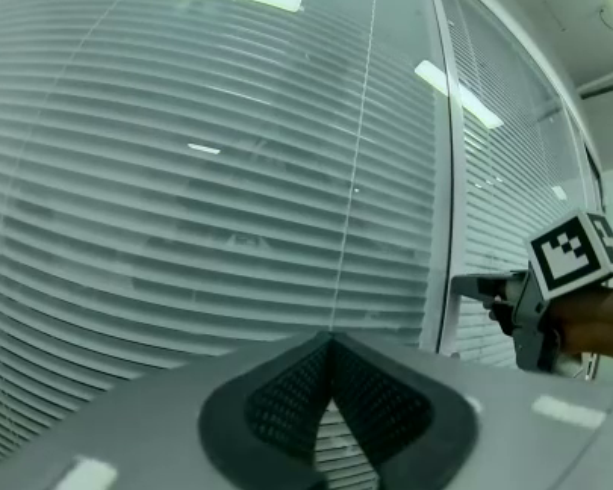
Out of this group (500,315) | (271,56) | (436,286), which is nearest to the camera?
(500,315)

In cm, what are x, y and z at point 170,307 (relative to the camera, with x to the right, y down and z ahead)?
(-13.6, 6.4, 21.3)

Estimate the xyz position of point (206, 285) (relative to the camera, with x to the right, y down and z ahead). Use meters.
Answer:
(-0.101, 0.041, 0.224)

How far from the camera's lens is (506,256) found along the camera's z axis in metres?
0.38

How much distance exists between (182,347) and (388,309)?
0.24 meters

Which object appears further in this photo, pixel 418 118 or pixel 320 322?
pixel 418 118

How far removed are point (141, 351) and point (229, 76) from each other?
0.32 m

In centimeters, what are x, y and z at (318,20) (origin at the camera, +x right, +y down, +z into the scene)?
(0.9, -35.9, 26.8)

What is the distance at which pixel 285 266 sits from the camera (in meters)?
0.25

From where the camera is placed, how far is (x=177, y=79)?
0.21 metres

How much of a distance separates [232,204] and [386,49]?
0.38 m

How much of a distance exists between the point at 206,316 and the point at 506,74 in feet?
3.40

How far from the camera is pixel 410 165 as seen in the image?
30.5 cm

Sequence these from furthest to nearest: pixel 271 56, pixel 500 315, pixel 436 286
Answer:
pixel 436 286, pixel 271 56, pixel 500 315

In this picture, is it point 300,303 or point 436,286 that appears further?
point 436,286

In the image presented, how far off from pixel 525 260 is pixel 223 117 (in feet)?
2.21

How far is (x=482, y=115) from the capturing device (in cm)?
38.9

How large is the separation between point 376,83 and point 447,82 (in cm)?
17.4

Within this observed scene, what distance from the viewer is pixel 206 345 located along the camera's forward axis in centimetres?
22.2

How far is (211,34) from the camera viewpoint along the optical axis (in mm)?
222

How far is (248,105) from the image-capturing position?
239 millimetres

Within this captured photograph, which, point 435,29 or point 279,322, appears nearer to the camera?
point 279,322

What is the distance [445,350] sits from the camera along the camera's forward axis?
284 mm
